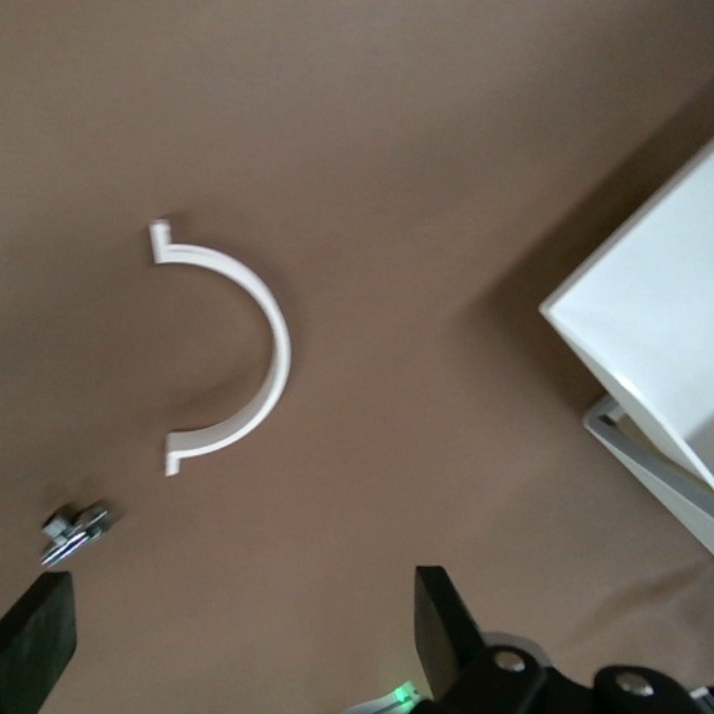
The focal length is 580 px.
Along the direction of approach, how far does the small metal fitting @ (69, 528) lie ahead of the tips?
Roughly 0.29 m.
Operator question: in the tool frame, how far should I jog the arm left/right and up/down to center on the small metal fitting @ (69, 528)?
The gripper should go 0.16 m to the left and 0.10 m down.
